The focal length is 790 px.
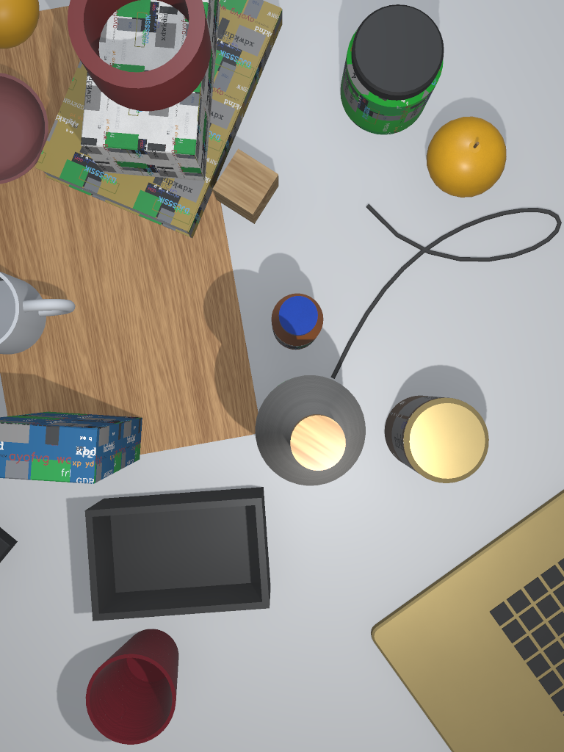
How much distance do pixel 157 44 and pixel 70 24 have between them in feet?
0.240

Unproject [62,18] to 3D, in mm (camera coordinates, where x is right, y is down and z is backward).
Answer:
(-202, -330, -733)

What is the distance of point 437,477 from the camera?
609mm

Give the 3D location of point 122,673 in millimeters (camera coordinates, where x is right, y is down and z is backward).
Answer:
(-142, 265, -708)

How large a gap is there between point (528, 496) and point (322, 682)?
0.836ft

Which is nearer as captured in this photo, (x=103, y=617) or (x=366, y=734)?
(x=103, y=617)

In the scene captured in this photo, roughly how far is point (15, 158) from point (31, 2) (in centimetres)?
13.3

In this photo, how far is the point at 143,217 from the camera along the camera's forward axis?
0.730 meters

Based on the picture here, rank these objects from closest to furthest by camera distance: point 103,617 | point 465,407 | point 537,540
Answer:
point 465,407, point 103,617, point 537,540

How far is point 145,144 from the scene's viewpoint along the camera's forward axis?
61.8 centimetres

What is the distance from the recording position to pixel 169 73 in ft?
1.872

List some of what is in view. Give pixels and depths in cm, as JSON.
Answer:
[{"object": "jar", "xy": [391, 69], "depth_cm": 63.5}, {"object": "cup", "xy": [135, 689], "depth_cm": 70.6}]

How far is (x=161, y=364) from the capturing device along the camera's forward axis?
2.395ft

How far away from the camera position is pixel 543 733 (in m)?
0.716

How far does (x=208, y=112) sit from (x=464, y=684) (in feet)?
1.817

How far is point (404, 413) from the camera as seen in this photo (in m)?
0.651

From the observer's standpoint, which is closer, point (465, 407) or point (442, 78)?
point (465, 407)

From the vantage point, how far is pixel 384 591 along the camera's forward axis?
729 mm
